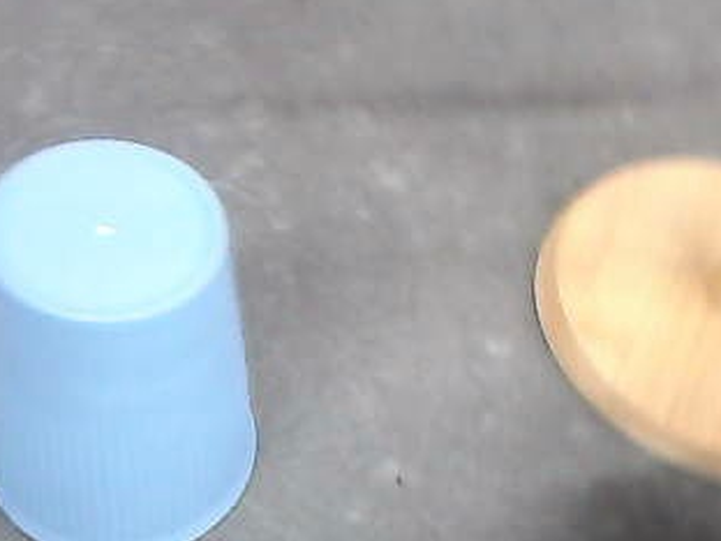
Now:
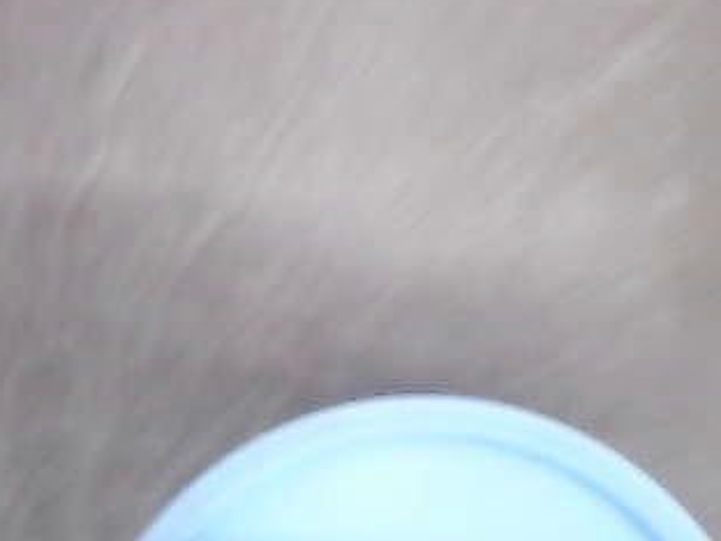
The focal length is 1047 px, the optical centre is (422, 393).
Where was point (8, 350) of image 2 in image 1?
out of view
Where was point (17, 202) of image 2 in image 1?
out of view
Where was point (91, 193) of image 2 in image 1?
out of view
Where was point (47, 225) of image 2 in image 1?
out of view
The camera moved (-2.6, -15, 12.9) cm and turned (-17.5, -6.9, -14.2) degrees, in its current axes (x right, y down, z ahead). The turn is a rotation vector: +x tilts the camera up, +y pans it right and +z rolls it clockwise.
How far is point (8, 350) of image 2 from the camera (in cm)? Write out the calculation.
In image 1: out of view, so can't triangulate
Estimated depth ≈ 21.1 cm
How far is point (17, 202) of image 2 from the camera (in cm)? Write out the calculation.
In image 1: out of view, so can't triangulate
Estimated depth ≈ 21.7 cm
